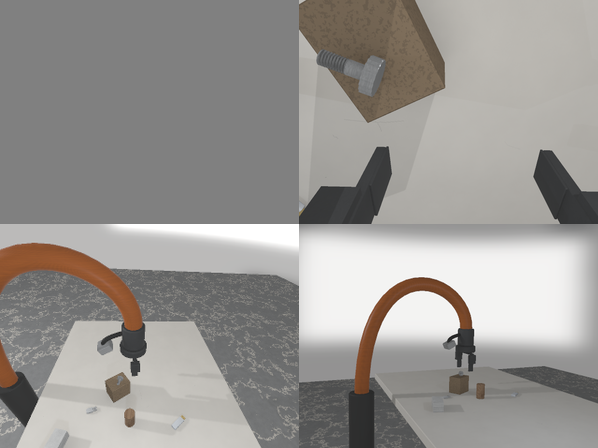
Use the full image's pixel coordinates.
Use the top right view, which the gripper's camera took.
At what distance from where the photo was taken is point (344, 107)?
0.191 meters

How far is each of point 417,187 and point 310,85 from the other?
146mm

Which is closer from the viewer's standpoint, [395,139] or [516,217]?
[395,139]

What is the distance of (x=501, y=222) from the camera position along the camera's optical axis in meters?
0.263

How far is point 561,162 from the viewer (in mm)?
223

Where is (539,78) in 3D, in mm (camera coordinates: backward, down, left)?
(-182, -29, -78)

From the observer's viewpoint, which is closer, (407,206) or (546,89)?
(546,89)

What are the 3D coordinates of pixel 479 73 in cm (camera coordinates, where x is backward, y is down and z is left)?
(-17.9, -3.3, -2.6)

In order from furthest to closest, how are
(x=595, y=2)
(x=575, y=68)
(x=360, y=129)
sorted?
(x=360, y=129) > (x=575, y=68) > (x=595, y=2)

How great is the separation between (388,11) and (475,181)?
191mm

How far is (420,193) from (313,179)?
115mm

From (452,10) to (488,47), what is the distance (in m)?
0.040

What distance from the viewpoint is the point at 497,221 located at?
0.860 ft

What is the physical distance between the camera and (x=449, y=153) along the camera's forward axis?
0.215 metres

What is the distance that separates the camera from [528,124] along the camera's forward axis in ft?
0.663

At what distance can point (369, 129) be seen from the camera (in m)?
0.201

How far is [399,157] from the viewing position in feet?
0.709
